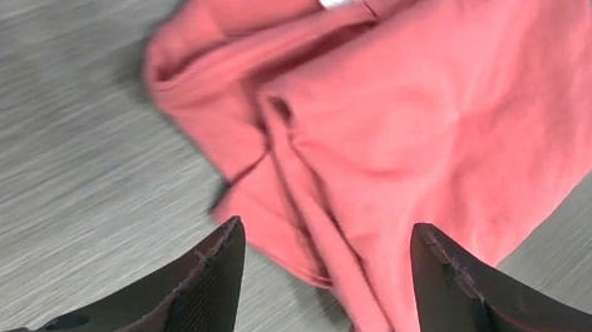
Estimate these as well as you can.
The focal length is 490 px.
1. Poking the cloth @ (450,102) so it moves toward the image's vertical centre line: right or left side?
Right
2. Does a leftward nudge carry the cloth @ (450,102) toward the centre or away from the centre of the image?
Toward the centre
